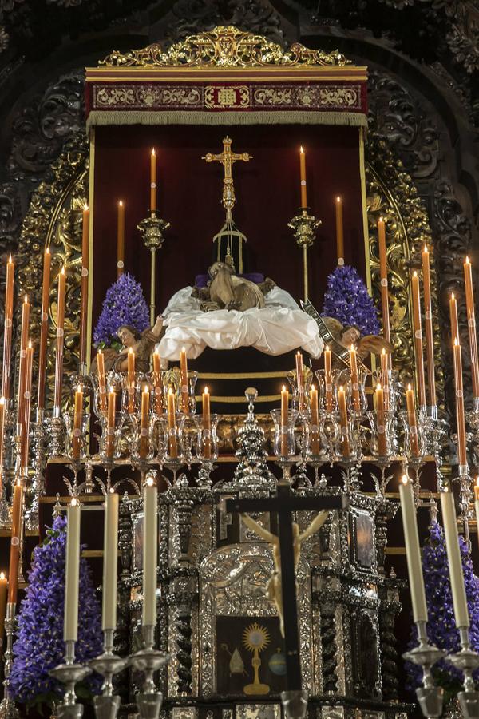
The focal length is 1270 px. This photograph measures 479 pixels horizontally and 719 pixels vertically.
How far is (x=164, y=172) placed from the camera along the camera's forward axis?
37.8 ft

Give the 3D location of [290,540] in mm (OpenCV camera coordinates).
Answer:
(209, 733, 5156)

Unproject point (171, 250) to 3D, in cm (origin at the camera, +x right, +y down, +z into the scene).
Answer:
(-61, -97, 1127)

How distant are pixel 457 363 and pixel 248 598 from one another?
3.13 meters

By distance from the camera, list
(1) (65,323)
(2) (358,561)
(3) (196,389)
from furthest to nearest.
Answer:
(1) (65,323) → (3) (196,389) → (2) (358,561)

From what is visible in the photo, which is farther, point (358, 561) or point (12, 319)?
point (12, 319)

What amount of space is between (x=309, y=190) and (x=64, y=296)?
2602mm

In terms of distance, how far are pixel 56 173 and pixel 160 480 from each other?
13.5 feet

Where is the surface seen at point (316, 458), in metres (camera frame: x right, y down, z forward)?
(0.49, 0.63, 8.13)

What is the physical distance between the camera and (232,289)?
10.1 m

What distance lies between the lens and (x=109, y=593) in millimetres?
4875

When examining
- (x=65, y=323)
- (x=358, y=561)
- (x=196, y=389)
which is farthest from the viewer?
(x=65, y=323)

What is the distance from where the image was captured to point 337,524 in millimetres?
7977

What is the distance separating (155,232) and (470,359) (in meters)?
2.94

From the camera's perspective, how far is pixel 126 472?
9.09 metres

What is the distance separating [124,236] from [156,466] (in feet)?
9.54

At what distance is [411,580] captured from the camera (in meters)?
4.86

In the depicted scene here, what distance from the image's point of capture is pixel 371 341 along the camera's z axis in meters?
9.74

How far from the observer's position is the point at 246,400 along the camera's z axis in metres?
9.32

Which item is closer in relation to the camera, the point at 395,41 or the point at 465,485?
the point at 465,485

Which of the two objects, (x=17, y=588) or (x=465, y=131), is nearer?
(x=17, y=588)

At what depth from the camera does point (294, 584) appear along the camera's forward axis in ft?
16.6

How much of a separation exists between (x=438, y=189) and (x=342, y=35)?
73.0 inches
